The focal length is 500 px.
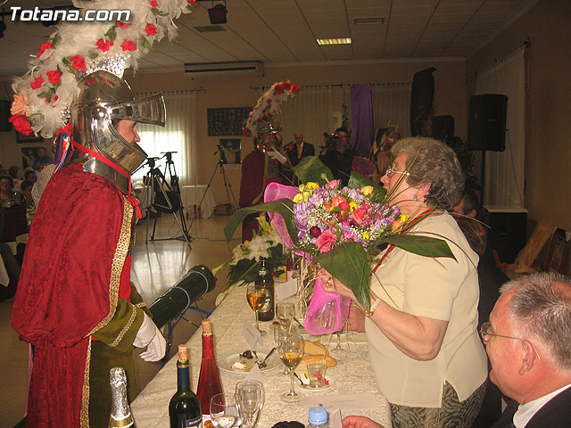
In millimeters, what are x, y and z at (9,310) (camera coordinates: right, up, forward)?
(-2853, -1000, 5184)

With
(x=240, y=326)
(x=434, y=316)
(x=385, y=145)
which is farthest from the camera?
(x=385, y=145)

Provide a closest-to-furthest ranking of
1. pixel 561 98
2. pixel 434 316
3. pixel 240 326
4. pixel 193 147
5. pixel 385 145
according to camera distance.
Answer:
pixel 434 316
pixel 240 326
pixel 561 98
pixel 385 145
pixel 193 147

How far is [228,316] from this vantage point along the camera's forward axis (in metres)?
2.32

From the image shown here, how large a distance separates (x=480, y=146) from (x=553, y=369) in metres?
6.55

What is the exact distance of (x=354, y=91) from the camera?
37.2ft

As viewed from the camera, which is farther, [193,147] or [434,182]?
[193,147]

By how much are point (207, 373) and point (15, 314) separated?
2.24 feet

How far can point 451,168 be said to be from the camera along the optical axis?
1.65 m

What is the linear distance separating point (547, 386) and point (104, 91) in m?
1.70

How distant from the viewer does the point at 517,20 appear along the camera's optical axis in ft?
24.6

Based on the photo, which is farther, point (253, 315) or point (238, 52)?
point (238, 52)

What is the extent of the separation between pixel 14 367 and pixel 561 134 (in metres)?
6.14

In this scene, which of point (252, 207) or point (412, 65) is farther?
point (412, 65)

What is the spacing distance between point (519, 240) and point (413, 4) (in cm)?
353

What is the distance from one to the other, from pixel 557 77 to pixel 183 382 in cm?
639

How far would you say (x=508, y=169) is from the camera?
7879 millimetres

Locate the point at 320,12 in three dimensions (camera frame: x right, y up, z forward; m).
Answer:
(0.51, 2.91, 7.25)

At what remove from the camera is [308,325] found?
5.39ft

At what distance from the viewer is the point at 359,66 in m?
11.5

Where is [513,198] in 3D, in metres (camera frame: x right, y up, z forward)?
(3.47, 0.24, 7.64)

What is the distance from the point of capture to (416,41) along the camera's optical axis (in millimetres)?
9398

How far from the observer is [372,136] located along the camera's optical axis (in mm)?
11148
